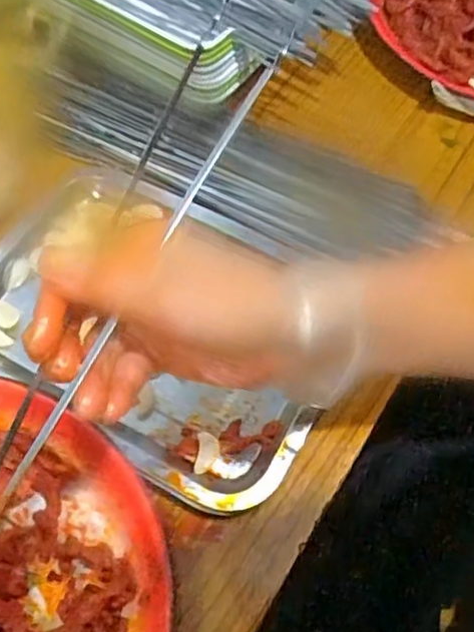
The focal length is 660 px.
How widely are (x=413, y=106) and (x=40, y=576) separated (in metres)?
0.486

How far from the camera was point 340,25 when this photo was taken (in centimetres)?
53.3

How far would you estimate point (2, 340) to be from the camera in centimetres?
45.0

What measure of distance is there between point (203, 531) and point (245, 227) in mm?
225

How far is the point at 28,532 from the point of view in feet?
1.264

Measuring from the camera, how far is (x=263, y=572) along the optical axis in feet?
1.269

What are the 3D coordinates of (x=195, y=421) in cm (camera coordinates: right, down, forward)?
(-2.7, 6.9, 42.6)

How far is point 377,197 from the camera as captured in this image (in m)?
0.538

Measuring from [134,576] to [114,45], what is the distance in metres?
0.389

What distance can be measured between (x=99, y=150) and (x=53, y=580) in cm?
33.0

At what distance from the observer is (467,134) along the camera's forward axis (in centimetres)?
57.6

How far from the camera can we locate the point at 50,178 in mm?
518

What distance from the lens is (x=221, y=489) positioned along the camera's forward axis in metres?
0.404

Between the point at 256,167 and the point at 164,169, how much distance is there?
75 millimetres

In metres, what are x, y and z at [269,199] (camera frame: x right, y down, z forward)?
(0.025, -0.093, 0.530)

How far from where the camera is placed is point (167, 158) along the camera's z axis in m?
0.540

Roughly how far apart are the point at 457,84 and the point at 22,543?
51.5 cm

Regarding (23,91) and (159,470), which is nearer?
(159,470)

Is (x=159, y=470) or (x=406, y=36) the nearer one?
(x=159, y=470)

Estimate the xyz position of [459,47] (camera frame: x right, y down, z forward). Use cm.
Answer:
(19.6, -23.7, 58.6)
